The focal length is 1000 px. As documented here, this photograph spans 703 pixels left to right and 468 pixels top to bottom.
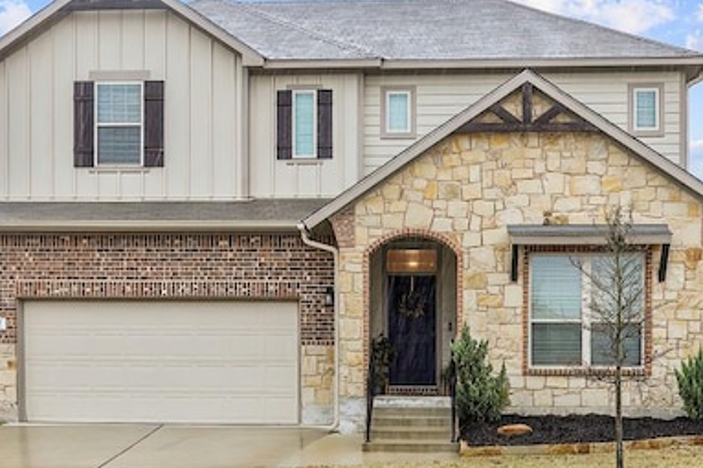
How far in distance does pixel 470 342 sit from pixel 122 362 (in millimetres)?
6030

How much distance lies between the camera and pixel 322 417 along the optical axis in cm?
1608

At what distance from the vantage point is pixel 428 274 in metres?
16.5

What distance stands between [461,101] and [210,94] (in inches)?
175

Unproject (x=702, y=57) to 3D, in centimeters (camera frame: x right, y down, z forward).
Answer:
(606, -304, 1753)

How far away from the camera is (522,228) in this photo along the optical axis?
14320 mm

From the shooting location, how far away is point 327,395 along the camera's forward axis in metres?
16.1

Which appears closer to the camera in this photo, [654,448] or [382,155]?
[654,448]

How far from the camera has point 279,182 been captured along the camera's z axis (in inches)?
679

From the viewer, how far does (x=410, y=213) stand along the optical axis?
14.6 metres

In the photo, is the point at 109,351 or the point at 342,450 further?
the point at 109,351

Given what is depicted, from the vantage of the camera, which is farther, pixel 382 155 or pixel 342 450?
pixel 382 155

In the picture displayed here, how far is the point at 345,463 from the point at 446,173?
4549mm

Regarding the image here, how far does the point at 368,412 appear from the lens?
44.7 ft

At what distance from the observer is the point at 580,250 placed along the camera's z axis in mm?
14462

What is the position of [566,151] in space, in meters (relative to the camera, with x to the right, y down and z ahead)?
(3.09, -1.19, 14.53)

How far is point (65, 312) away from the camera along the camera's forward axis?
1648 centimetres

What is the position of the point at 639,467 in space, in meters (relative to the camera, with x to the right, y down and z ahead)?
(3.34, 2.70, 11.54)

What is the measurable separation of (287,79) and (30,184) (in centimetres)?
477

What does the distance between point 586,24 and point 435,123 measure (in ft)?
13.1

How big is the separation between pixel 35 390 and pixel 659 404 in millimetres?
9873
